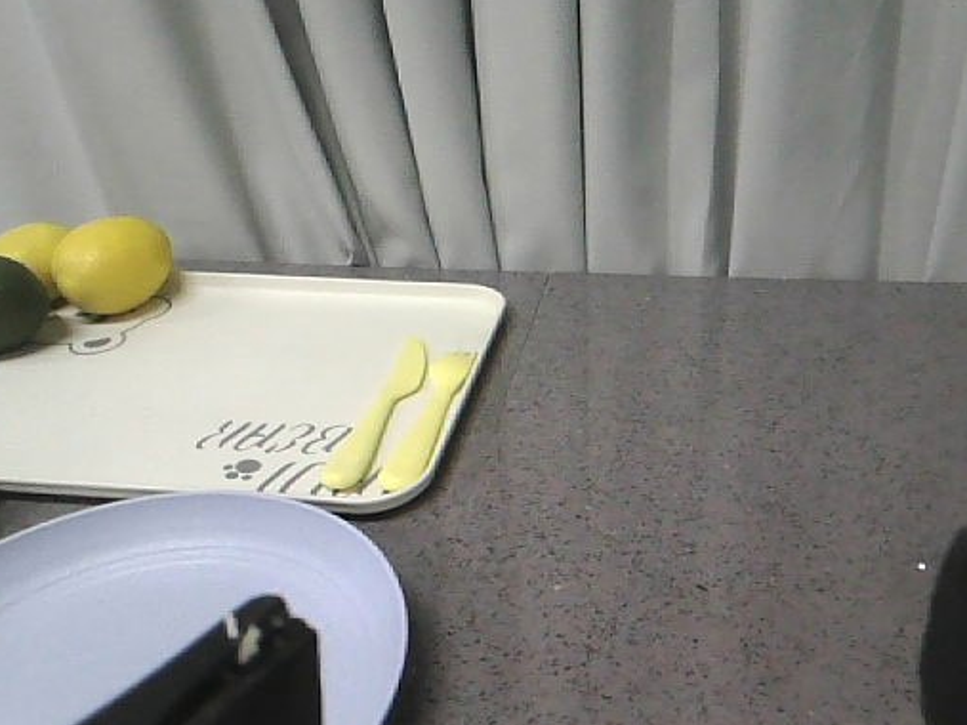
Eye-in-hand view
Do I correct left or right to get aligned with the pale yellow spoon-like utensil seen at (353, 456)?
left

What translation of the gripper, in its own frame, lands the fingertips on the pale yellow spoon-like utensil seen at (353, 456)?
left: 139 mm, down: 141 mm, forward: 375 mm

